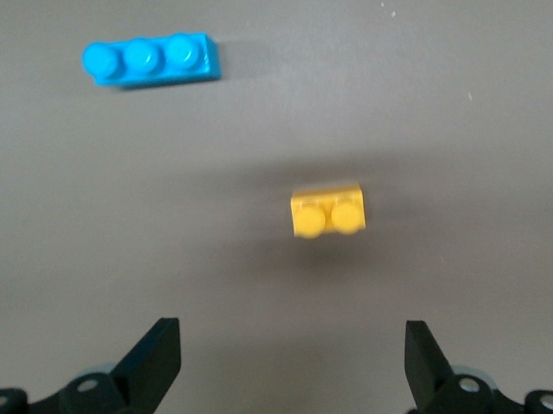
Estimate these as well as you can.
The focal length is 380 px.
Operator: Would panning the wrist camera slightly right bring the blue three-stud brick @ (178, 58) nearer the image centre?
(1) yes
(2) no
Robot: (2)
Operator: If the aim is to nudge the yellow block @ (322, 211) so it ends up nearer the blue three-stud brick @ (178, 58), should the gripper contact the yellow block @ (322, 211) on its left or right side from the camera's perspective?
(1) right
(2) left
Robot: (1)
